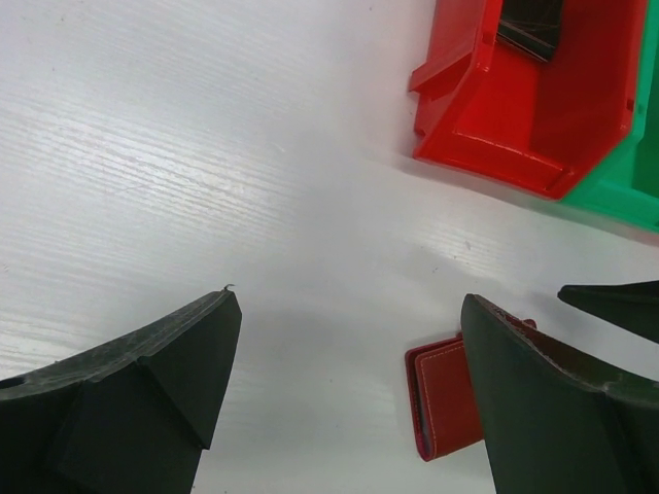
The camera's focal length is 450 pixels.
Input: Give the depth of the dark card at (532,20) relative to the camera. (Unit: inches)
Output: Approx. 12.2 in
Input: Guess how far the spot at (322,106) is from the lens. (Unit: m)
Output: Approx. 0.280 m
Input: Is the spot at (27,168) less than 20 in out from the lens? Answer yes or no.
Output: Yes
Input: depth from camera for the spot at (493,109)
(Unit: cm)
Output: Approx. 31.8 cm
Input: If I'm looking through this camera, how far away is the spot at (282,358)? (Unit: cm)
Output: Approx. 27.1 cm
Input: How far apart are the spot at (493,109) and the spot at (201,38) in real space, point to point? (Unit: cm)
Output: Approx. 20.2 cm
